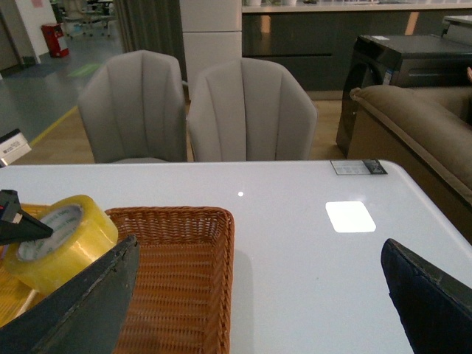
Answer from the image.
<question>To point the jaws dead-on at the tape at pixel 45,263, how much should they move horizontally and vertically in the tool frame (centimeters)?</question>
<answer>left by 20.9, down by 15.9</answer>
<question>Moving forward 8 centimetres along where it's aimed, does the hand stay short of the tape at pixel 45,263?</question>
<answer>Yes</answer>
